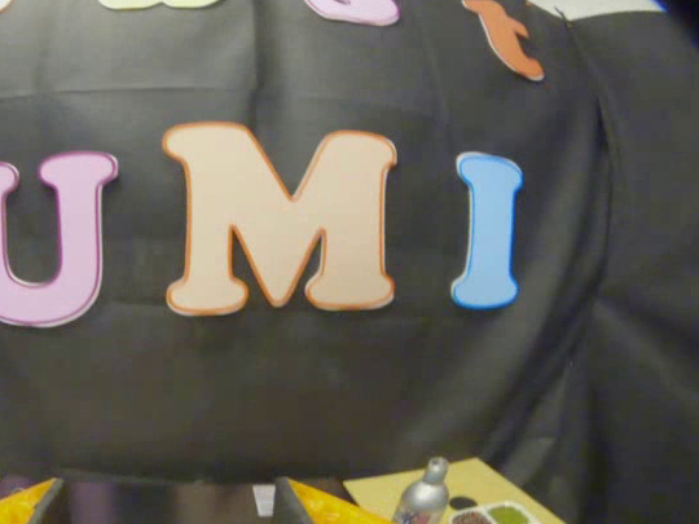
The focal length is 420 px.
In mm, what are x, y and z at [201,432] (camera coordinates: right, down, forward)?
(-226, 318, 603)

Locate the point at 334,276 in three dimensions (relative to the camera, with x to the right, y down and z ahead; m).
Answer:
(-0.023, 0.025, 0.664)

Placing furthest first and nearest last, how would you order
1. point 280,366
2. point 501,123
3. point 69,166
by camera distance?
point 501,123
point 280,366
point 69,166

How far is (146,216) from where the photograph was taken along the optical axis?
1.851ft

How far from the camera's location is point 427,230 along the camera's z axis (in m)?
0.73

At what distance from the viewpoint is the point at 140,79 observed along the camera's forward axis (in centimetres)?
55.8

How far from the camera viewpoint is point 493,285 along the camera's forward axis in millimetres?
786

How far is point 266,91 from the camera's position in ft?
2.06

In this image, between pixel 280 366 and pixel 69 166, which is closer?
pixel 69 166

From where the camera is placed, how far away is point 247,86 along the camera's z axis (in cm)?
61.7

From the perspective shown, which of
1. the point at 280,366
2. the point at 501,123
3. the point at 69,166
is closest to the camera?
the point at 69,166

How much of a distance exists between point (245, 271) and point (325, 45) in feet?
1.57

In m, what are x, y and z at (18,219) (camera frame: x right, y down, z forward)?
(-0.479, -0.095, 0.493)

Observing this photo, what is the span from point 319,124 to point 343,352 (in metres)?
0.42

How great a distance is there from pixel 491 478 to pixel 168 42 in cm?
103.5

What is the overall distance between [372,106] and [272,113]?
0.576 feet

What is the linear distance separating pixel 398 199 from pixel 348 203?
0.09 m

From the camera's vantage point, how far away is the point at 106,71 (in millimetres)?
538

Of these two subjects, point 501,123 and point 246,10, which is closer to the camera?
point 246,10

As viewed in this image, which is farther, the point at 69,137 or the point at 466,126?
the point at 466,126

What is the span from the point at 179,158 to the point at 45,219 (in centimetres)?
22.9

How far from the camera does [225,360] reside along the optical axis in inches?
24.09

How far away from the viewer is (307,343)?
2.156ft
